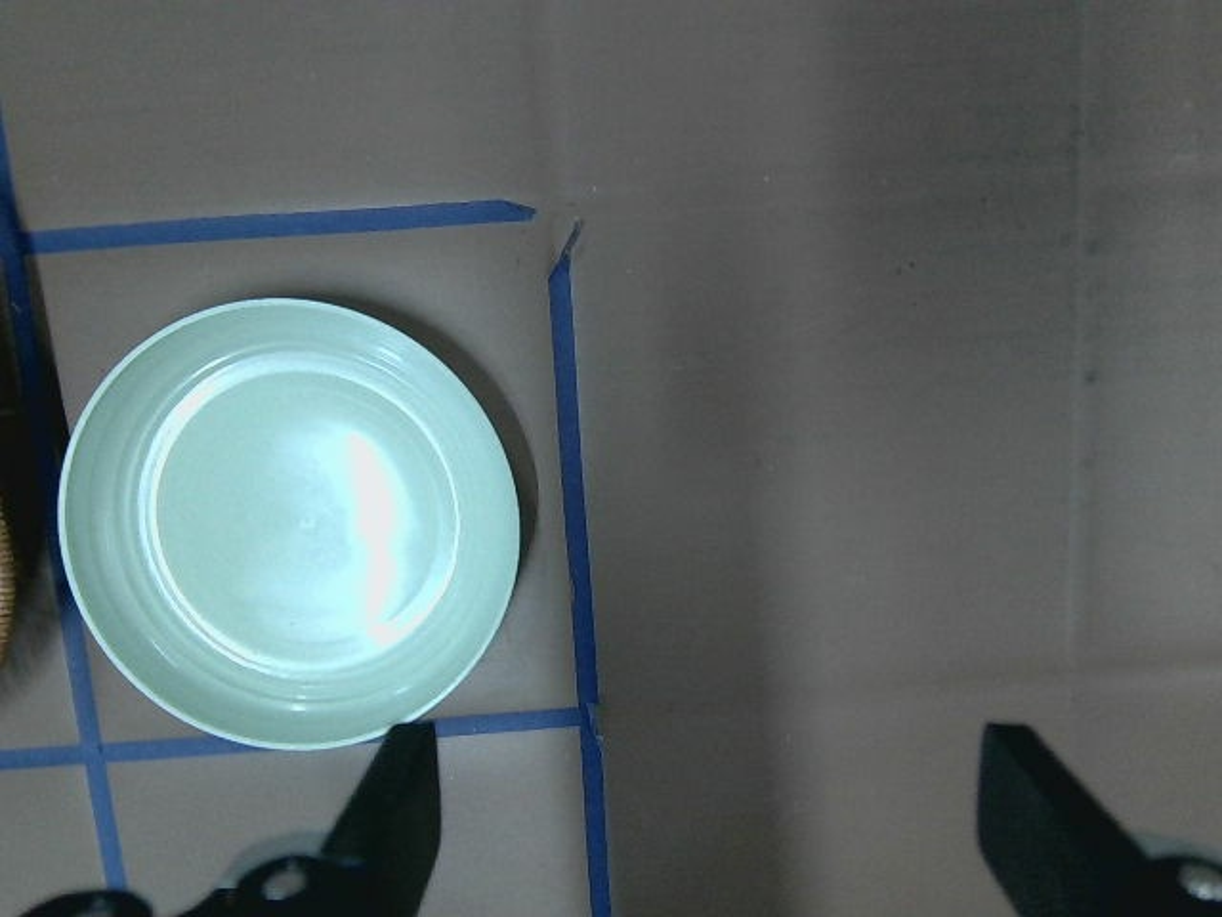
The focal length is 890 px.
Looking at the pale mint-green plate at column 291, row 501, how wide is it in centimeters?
19.8 cm
